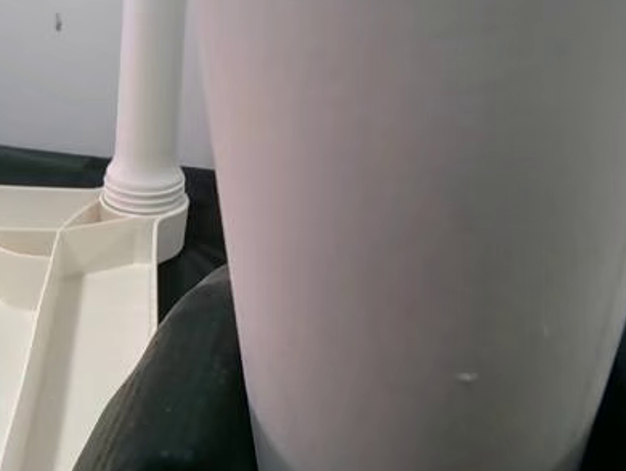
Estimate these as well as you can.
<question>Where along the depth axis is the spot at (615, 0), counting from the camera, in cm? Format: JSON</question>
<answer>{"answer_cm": 4.5}</answer>
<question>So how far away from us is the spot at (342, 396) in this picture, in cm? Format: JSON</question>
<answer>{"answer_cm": 5.5}</answer>
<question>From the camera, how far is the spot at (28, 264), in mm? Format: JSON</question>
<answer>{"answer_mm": 340}</answer>
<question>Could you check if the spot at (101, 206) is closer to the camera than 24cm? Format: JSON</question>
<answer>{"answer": false}</answer>
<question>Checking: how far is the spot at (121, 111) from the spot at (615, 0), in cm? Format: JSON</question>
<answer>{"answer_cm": 41.7}</answer>
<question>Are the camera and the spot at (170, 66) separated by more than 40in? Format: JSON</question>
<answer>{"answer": false}</answer>
